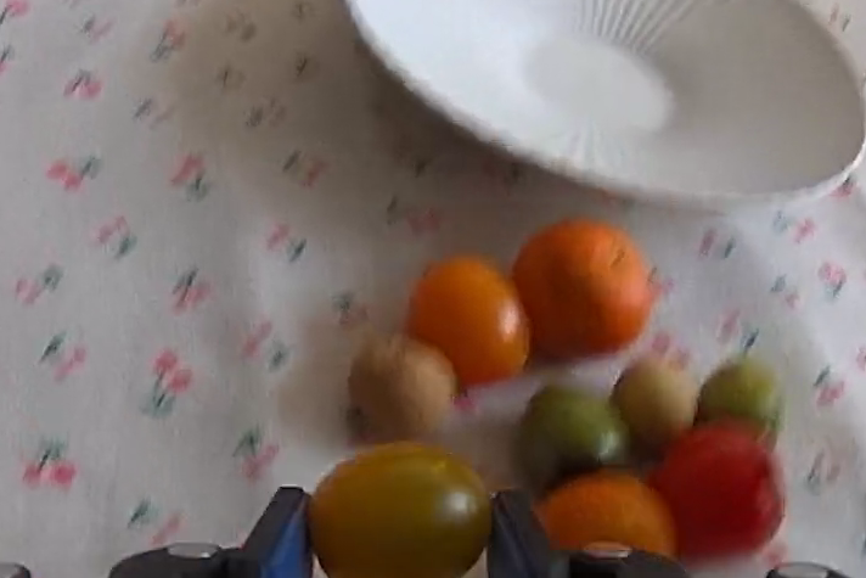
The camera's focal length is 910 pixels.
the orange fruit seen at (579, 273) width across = 39 millimeters
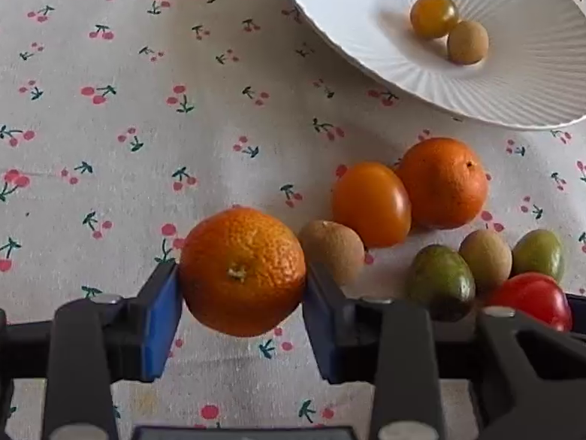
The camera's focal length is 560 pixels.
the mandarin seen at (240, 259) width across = 33 millimeters
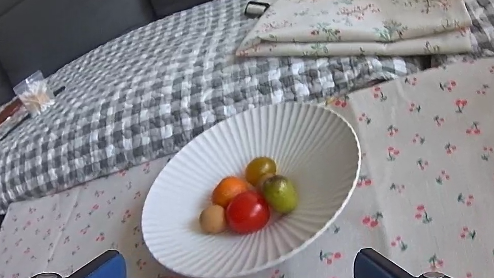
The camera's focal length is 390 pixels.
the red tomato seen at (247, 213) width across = 39 millimeters
